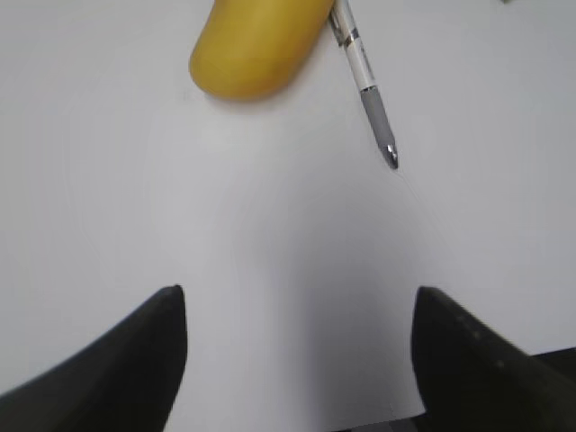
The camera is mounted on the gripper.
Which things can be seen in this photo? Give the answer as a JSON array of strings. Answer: ["yellow mango-like object", "pen", "white tabletop", "two dark gripper fingers"]
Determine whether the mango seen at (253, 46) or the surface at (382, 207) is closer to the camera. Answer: The mango seen at (253, 46).
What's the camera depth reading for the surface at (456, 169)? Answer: Approx. 29.1 centimeters.
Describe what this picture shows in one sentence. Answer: A rounded yellow object that looks like a mango and a pen lie near the top of a white tabletop, with two dark gripper fingers reaching in from the bottom.
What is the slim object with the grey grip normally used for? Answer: It is normally used for writing.
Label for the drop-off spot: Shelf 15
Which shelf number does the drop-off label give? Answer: The label gives shelf 15.
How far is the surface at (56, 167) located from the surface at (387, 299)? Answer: Approx. 23.3 centimeters.
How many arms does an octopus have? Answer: An octopus has eight arms.
